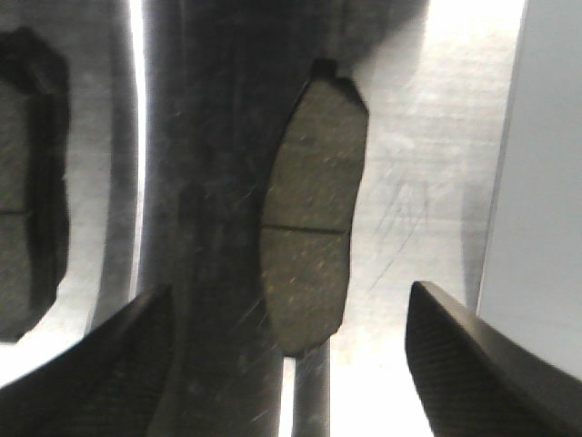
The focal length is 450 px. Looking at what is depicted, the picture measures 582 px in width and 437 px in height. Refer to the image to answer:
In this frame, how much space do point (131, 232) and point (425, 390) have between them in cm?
12.5

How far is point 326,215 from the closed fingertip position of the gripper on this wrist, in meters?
0.054

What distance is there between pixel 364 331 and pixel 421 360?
7.6cm

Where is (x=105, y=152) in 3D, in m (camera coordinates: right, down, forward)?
(-0.072, -0.021, 0.176)

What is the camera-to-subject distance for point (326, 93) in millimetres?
162

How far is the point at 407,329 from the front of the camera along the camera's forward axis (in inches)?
4.77

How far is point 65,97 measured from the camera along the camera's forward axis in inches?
6.53

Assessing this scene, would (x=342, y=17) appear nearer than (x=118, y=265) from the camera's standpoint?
Yes

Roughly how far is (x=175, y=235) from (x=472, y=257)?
4.64 inches

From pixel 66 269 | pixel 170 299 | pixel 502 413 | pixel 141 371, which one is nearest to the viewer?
pixel 502 413

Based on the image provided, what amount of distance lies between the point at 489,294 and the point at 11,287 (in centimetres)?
18.9

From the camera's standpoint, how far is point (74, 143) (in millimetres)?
173

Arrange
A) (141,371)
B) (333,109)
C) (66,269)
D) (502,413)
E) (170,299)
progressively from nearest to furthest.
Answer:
(502,413) < (141,371) < (170,299) < (333,109) < (66,269)

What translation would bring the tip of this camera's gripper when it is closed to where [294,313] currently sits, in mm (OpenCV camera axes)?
(1, 11, 53)

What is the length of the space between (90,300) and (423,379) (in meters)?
0.139

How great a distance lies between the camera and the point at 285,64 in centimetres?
16.7

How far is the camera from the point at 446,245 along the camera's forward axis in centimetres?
17.8

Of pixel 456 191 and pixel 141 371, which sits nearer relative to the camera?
pixel 141 371

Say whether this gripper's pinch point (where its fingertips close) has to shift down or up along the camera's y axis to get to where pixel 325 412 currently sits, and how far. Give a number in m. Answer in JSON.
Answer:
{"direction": "down", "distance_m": 0.059}

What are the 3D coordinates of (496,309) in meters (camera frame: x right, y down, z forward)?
(0.085, 0.043, 0.189)

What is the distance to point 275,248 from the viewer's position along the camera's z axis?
0.171 meters

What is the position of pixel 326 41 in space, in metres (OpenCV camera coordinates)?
(0.012, -0.060, 0.165)

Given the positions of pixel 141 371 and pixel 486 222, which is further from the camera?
pixel 486 222

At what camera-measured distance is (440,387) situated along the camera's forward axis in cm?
10.0

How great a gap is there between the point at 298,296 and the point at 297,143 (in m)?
0.057

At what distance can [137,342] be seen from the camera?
94 millimetres

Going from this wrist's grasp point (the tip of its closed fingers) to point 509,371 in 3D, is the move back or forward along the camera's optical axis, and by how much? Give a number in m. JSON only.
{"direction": "back", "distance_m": 0.042}
